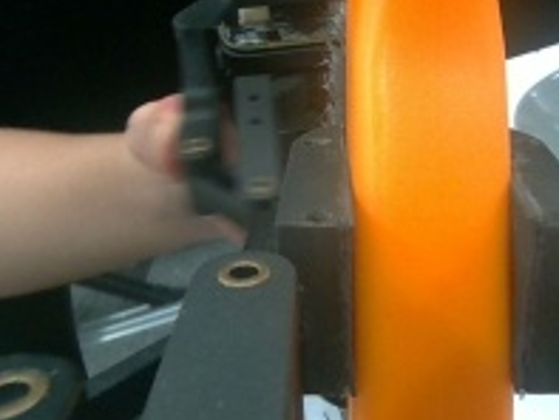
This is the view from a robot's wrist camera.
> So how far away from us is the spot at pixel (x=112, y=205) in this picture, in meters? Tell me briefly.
It's about 0.350 metres away.
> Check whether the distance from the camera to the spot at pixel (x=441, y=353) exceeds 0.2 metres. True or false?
false
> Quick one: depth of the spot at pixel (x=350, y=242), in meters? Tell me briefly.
The camera is 0.077 metres from the spot at pixel (x=350, y=242).
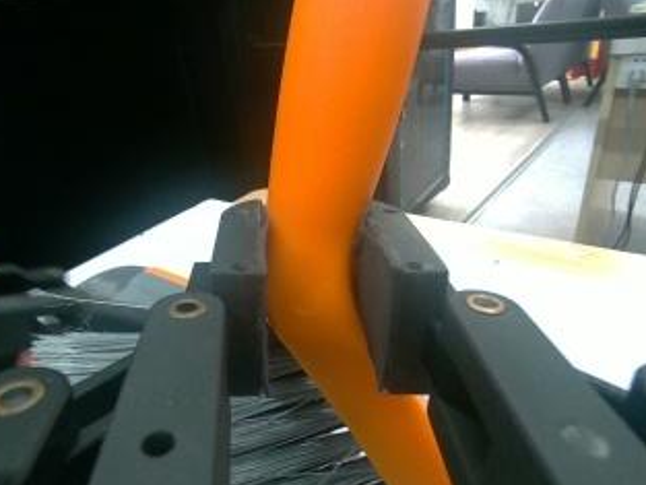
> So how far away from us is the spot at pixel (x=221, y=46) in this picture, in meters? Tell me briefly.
It's about 1.387 metres away.
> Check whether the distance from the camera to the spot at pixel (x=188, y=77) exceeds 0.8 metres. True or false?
true
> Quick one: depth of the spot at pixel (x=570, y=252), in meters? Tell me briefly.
The camera is 0.472 metres from the spot at pixel (x=570, y=252).
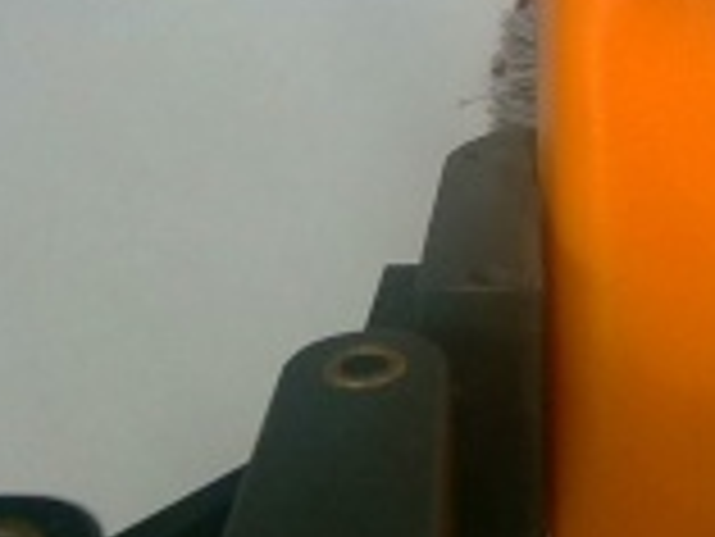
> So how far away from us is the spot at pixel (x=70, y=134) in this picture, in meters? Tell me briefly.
It's about 0.271 metres away.
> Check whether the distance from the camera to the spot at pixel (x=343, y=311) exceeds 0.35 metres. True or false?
false
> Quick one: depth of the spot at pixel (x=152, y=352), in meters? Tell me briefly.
The camera is 0.234 metres from the spot at pixel (x=152, y=352).
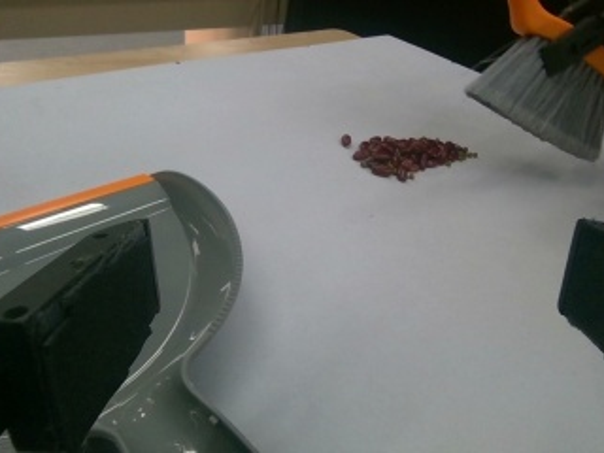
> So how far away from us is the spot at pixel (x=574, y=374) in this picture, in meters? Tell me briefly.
It's about 0.200 metres away.
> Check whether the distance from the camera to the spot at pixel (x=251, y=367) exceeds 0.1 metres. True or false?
true
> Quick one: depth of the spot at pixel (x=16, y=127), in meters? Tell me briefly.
The camera is 0.291 metres from the spot at pixel (x=16, y=127).
